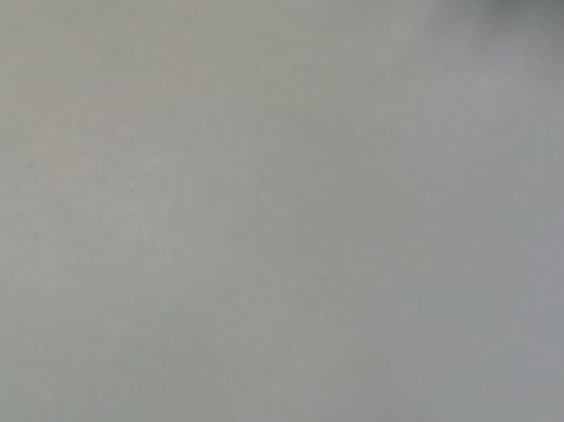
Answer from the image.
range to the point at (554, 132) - 287 mm.
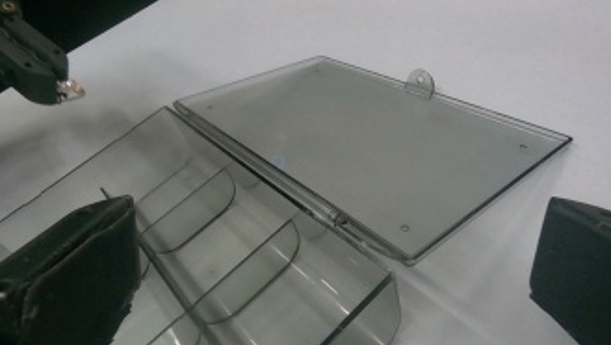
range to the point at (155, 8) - 522 mm.
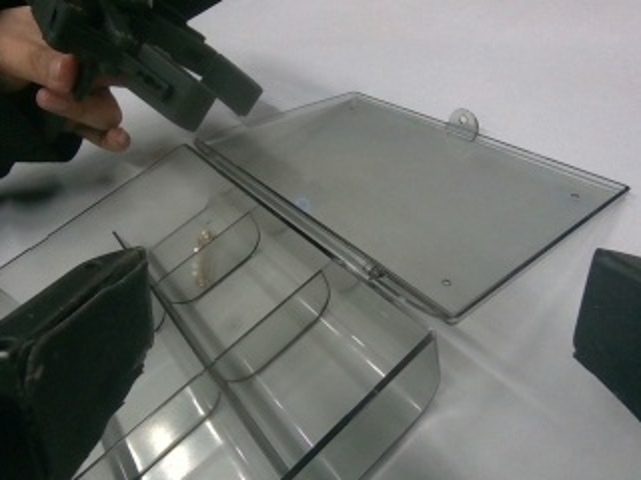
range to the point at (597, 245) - 180 mm.
